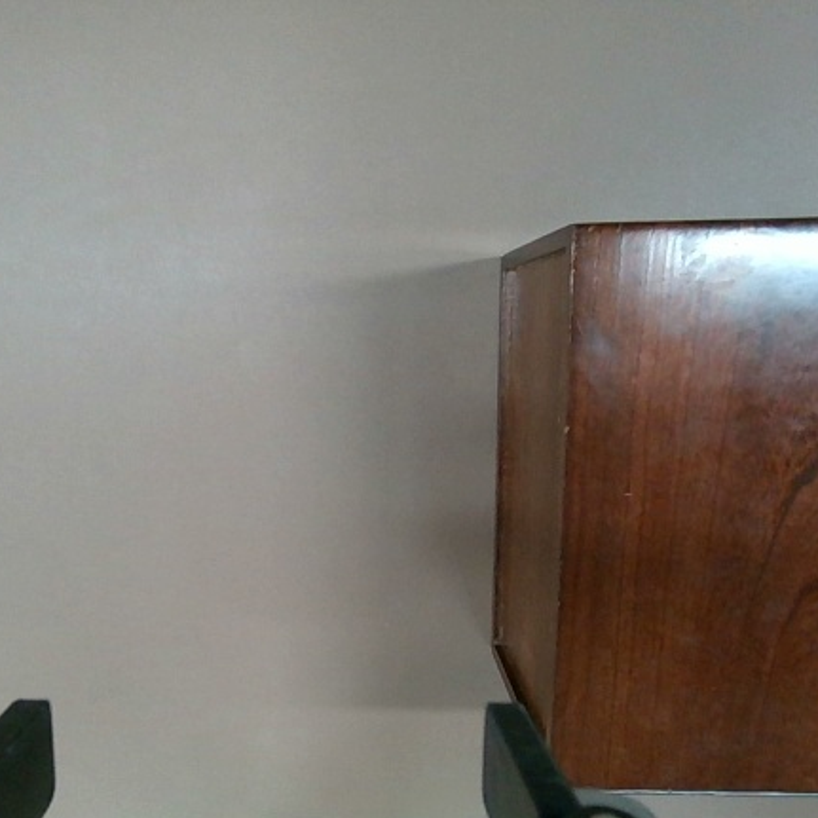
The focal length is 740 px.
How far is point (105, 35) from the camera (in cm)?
59.6
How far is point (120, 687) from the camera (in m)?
0.70
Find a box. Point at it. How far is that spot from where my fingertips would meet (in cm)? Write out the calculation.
Where the fingertips would meet: pixel (267, 741), depth ~ 16.4 cm
Box: pixel (725, 513), depth ~ 42.1 cm
Ahead = object depth - fingertip depth = 42.1 - 16.4 = 25.7 cm
Right of the fingertips ~ 24.8 cm
Down from the fingertips ~ -3.4 cm
Distance = sqrt(ahead**2 + right**2 + down**2) = sqrt(25.7**2 + 24.8**2 + (-3.4)**2) = 35.9 cm
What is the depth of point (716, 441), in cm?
41.4
